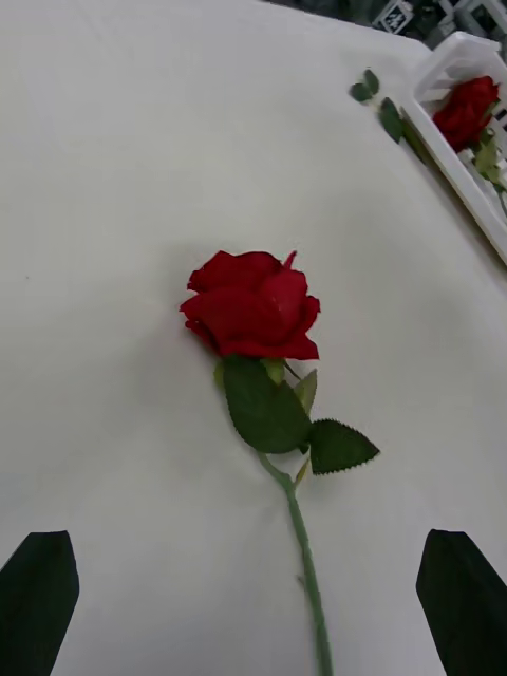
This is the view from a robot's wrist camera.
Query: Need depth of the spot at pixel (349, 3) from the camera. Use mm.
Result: 1764
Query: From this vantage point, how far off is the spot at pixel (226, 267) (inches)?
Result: 9.9
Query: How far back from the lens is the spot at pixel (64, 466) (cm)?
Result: 19.6
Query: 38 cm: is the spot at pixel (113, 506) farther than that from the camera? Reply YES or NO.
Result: NO
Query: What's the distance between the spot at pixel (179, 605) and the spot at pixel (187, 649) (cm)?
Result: 1.9
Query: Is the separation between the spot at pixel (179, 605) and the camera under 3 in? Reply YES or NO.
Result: NO
